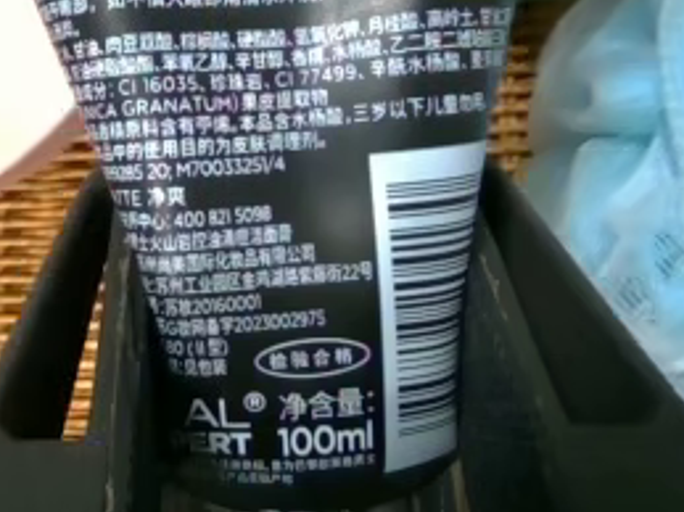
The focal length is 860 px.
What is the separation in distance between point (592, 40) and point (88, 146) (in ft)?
0.45

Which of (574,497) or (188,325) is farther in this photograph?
(188,325)

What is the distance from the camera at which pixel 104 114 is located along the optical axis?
9.0cm

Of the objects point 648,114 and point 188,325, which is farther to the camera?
point 648,114

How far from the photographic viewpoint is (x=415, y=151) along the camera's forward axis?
0.10 m

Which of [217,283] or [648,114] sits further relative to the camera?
[648,114]

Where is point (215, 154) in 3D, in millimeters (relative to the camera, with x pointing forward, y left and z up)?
(90, 14, 11)

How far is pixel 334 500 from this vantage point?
0.10 m

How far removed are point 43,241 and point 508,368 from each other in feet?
0.56

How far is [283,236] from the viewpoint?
0.09 meters

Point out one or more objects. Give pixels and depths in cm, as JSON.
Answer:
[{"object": "glossy black squeeze tube", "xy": [260, 72], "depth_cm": 8.9}]

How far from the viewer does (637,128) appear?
0.15 meters

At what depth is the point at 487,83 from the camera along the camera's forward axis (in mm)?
98

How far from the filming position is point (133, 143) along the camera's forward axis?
90 millimetres

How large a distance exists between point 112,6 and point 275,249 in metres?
0.03

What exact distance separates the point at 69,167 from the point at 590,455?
18.7 cm

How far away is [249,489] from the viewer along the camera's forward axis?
0.10m

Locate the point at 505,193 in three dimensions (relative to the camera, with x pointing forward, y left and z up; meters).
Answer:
(0.111, -0.020, 0.008)
